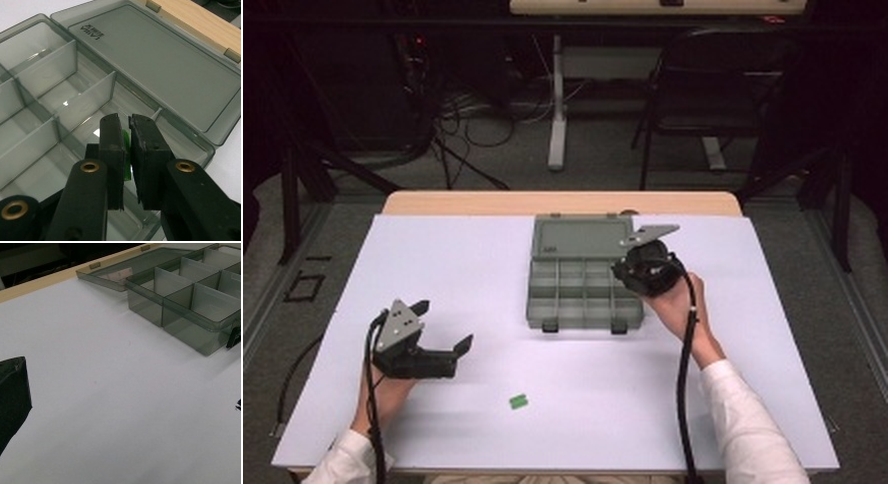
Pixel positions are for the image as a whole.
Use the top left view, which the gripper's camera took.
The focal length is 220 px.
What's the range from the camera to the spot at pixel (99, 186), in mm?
Maybe 62 millimetres.
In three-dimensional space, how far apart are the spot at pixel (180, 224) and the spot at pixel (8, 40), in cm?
That's roughly 20.2 centimetres.
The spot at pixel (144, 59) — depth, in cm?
24.4 centimetres, roughly.
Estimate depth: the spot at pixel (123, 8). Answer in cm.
About 27.9 centimetres.
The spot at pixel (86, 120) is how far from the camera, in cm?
I'd estimate 20.1 centimetres.
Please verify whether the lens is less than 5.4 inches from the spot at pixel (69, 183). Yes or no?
yes
